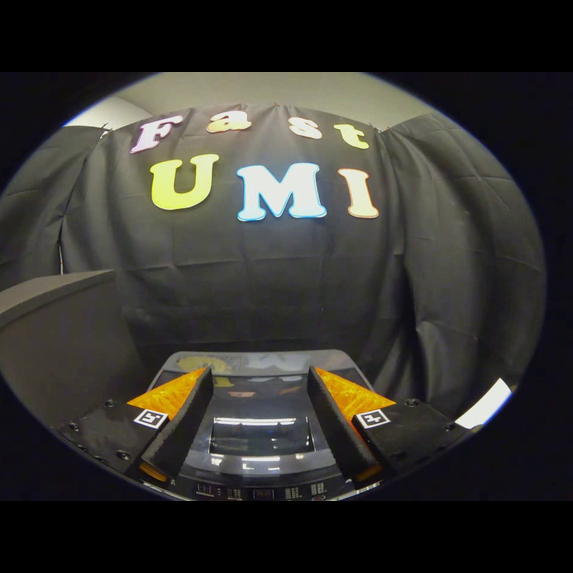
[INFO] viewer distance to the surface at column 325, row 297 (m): 0.829
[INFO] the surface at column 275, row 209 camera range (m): 0.723
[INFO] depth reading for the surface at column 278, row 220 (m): 0.734
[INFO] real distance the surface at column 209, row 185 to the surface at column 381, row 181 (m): 0.834
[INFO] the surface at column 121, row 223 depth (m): 0.559
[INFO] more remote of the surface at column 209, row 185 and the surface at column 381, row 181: surface at column 381, row 181
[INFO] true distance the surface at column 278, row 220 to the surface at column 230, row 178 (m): 0.295
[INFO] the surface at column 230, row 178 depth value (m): 0.673
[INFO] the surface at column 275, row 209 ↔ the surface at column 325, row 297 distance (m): 0.468
